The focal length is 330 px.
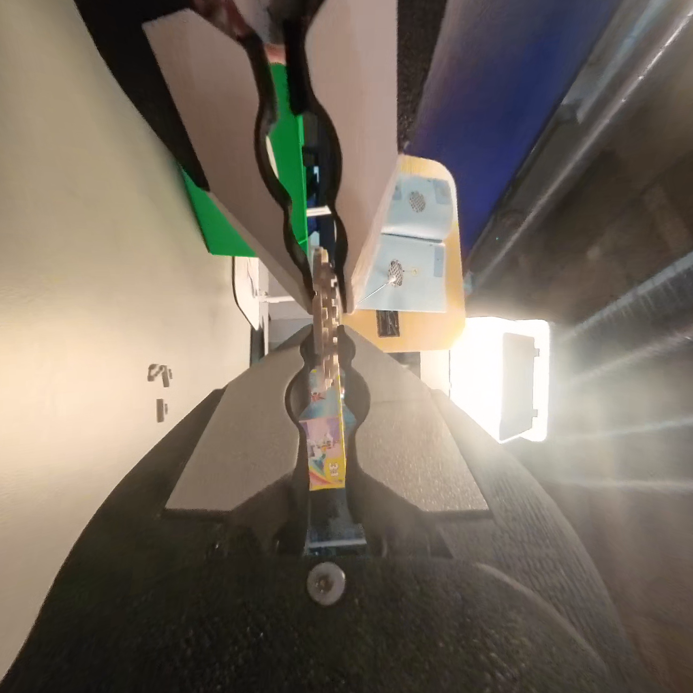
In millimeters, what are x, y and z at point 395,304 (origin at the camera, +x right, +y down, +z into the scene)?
(80, -68, 545)

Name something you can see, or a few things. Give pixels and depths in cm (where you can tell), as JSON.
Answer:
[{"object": "bright lamp", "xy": [500, 376], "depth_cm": 53.0}, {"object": "green panel", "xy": [231, 224]}]

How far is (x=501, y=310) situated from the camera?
3.979 meters

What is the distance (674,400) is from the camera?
2.142m

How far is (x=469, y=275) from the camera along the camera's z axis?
13.041 feet

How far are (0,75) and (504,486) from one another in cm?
20.4

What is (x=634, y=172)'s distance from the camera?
245.7 centimetres

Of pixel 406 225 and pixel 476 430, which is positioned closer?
pixel 476 430

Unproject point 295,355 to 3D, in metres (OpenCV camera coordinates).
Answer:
(-0.018, 0.003, 0.111)

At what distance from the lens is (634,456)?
218.1cm

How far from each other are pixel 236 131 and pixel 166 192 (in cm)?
18.3

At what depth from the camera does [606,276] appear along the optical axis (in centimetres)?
285.9

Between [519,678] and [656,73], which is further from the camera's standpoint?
[656,73]

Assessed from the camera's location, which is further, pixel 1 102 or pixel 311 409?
pixel 311 409

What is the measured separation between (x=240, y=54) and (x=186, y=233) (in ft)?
0.721

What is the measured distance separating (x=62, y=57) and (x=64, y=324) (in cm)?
11.9

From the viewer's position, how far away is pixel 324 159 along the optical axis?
1215 millimetres

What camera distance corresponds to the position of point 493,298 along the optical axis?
4.059 meters
